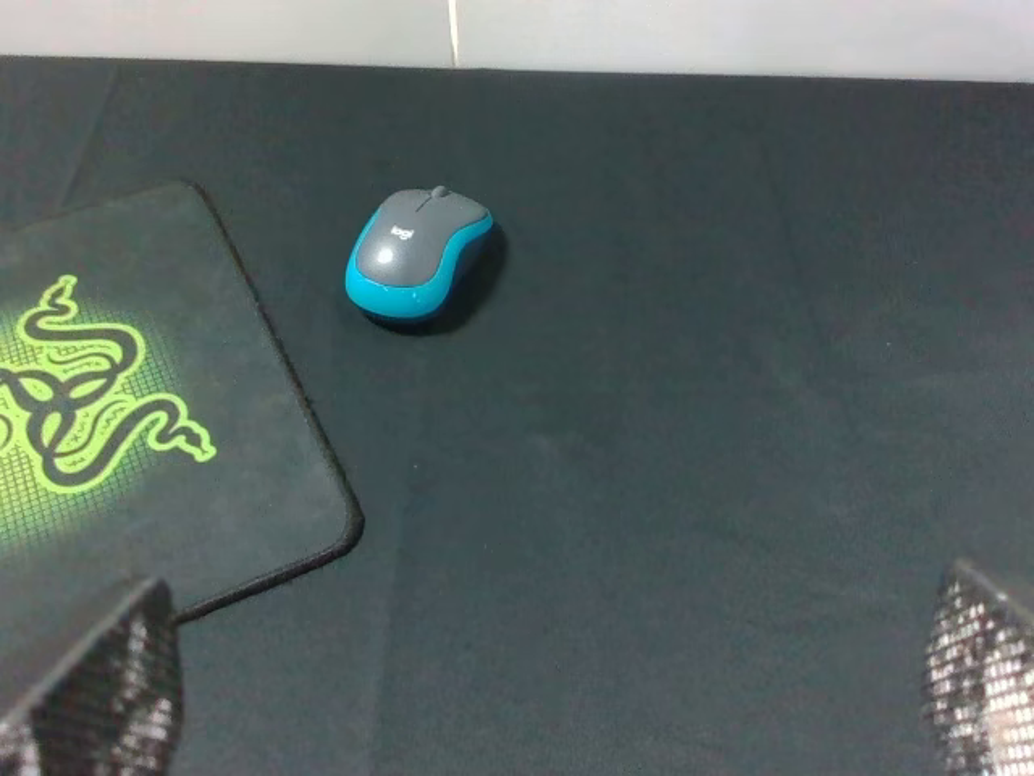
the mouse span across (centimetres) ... 5.5
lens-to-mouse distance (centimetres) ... 48.7
